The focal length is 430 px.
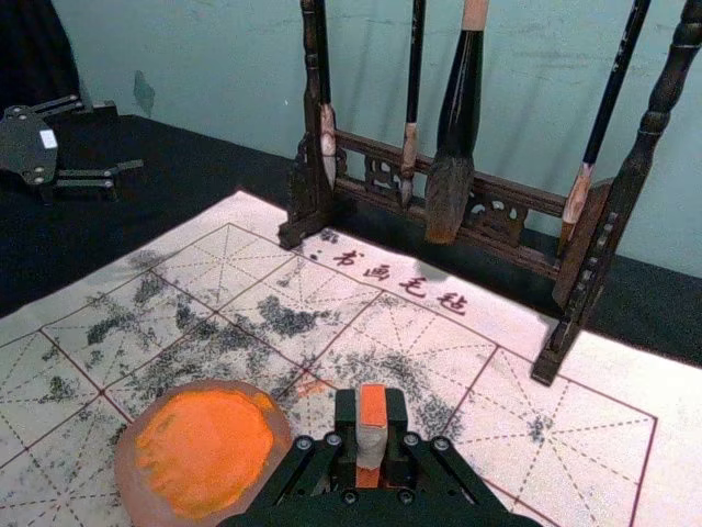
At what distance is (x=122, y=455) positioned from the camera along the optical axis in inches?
9.66

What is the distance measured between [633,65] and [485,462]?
0.998 ft

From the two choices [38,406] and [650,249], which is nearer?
[38,406]

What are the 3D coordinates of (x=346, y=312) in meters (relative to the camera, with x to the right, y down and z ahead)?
(-0.002, 0.039, 0.344)

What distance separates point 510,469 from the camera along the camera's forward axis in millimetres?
241

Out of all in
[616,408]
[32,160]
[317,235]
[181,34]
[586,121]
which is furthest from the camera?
[181,34]

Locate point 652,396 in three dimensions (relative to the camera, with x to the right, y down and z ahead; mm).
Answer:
(193, 85, 272)

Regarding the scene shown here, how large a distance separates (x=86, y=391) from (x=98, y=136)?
52.6cm

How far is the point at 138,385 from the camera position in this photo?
29.7 cm

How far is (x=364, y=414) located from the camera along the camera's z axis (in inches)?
5.84

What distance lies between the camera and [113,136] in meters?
0.676

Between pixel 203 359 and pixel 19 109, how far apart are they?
23.8cm

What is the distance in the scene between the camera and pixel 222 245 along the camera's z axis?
42.9 centimetres

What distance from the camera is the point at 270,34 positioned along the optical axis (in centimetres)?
50.5

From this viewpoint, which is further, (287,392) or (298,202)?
(298,202)

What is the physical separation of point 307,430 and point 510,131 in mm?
314

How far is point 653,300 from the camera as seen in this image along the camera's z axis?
0.340m

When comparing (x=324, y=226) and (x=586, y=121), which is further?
(x=324, y=226)

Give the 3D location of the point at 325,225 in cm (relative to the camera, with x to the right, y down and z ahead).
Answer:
(-2.4, -3.9, 44.2)

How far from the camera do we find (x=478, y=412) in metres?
0.269

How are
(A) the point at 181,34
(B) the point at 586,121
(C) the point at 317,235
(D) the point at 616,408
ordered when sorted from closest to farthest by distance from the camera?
(D) the point at 616,408 < (B) the point at 586,121 < (C) the point at 317,235 < (A) the point at 181,34

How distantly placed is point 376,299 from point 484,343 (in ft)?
0.297

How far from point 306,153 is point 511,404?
263 millimetres
